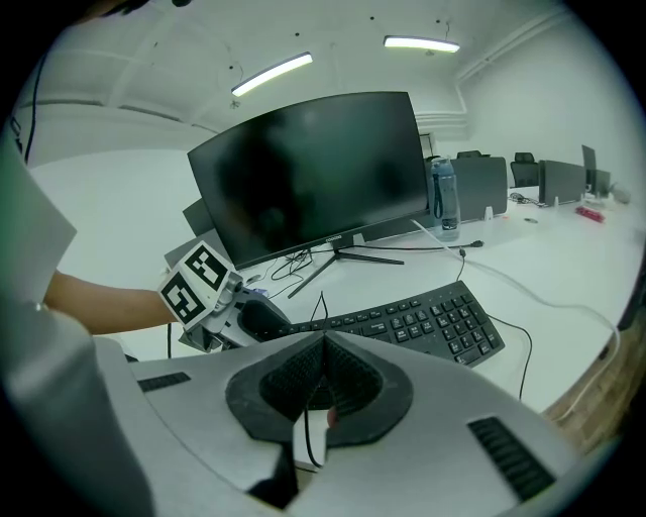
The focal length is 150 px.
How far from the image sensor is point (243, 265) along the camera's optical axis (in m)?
0.420

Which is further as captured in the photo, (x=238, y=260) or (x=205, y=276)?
(x=238, y=260)

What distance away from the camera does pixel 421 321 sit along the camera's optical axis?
18.2cm

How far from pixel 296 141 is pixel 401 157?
27.1 centimetres

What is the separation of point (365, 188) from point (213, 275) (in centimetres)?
37.6

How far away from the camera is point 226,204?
345 mm

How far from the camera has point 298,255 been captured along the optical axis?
64.9cm

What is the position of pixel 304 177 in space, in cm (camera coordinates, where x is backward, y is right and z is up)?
(-34.3, -5.3, 18.9)

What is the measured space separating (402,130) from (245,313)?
54.1 cm

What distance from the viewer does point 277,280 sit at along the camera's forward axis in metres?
0.523

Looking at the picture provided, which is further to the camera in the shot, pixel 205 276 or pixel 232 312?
pixel 232 312

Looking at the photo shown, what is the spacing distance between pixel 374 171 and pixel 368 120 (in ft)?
0.430

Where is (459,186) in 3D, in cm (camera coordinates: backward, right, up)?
(-40.9, 47.4, 24.6)

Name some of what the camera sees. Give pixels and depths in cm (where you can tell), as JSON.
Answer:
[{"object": "water bottle", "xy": [450, 198]}, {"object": "keyboard", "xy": [424, 317], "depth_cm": 18.4}]

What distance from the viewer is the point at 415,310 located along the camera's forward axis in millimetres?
199

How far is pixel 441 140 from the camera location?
248.5cm

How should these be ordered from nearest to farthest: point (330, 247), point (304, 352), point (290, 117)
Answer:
point (304, 352)
point (290, 117)
point (330, 247)

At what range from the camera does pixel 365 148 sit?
326 mm
